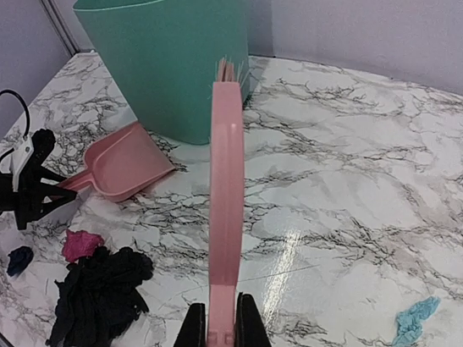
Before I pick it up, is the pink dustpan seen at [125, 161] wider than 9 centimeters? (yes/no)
Yes.
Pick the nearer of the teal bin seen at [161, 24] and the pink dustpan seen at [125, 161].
The teal bin.
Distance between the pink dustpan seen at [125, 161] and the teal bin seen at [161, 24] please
0.254 meters.
